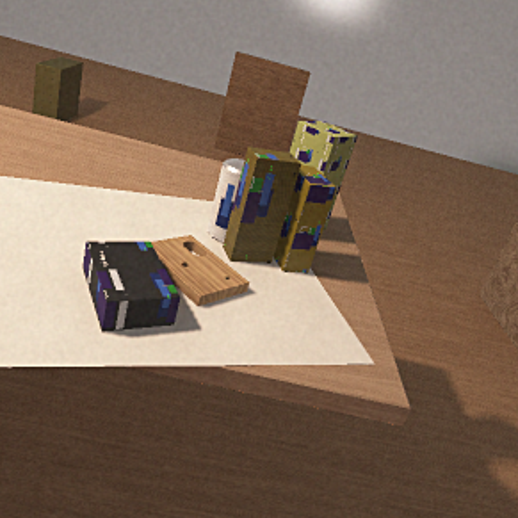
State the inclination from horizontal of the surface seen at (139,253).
0°
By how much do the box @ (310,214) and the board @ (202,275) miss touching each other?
9.0cm
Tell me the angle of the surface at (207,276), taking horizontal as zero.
0°
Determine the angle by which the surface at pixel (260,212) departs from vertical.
0°
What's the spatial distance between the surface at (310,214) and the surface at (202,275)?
17.9cm
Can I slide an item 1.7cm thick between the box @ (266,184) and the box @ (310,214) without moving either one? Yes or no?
no
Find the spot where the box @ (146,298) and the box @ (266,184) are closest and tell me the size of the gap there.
12.8cm
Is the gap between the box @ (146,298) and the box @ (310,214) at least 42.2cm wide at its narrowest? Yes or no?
no
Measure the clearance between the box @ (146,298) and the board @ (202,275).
1.2cm
